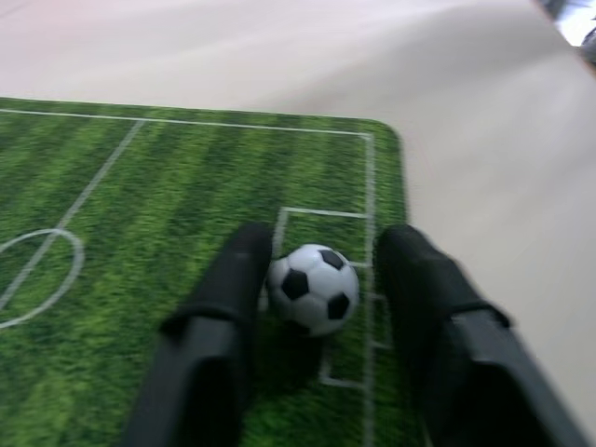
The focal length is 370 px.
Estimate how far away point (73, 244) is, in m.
0.131
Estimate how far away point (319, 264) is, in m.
0.102
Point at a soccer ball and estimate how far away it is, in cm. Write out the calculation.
Location: (312, 289)
Opposite edges: (274, 261), (351, 312)
Size in the image = √((351 − 274)² + (312 − 261)²) = 92 px
Physical size ≈ 2.7 cm
Depth = focal length × physical size / size in the image = 370 × 2.7 / 92 = 10.9 cm
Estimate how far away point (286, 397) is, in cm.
9.2
